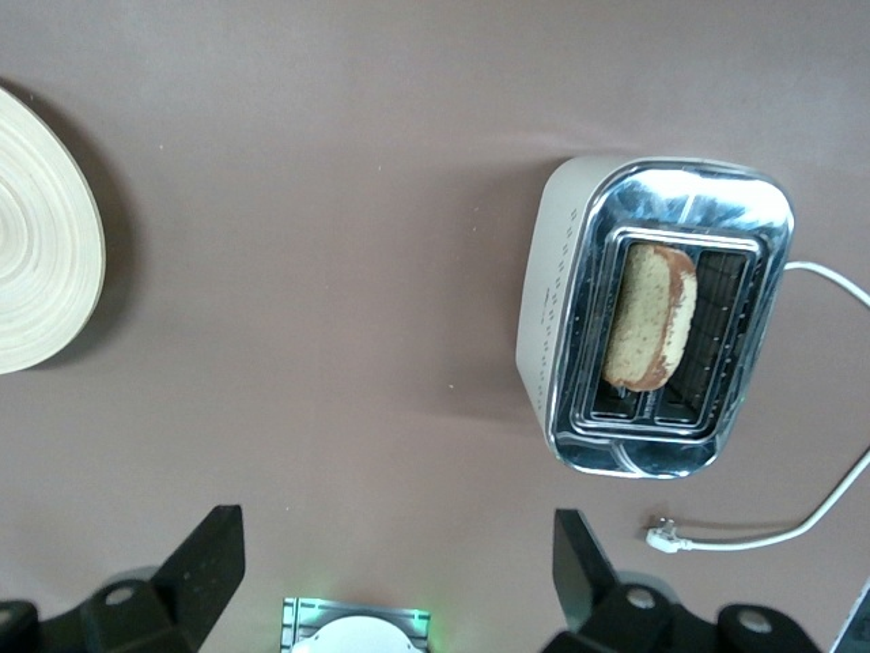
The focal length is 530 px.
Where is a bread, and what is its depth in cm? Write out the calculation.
Position in the image: (651, 316)
Opposite edges: (636, 391), (668, 248)
Apparent span = √((668 - 636)² + (391 - 248)²) = 147 px
Actual span ≈ 10.2 cm
Depth = focal length · actual span / apparent span = 530 · 10.2 / 147 = 36.8 cm
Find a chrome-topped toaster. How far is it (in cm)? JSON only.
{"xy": [544, 313], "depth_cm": 45.2}
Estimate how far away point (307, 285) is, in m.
0.55
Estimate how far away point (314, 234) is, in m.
0.53
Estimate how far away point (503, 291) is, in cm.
55.9
